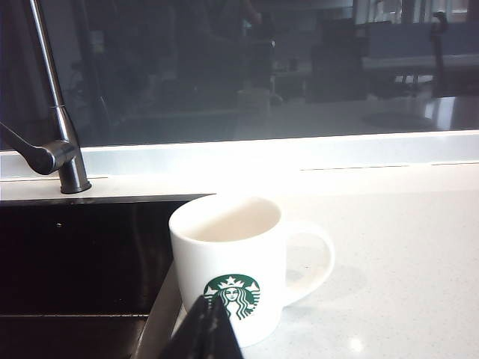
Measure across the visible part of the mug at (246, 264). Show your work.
Real size ≈ 12.2 cm
Opposite edges: (172, 214), (298, 299)
Size in the image = √((298 - 172)² + (299 - 214)²) = 152 px
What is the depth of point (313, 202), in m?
0.482
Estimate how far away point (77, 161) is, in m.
0.570
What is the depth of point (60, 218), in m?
0.491
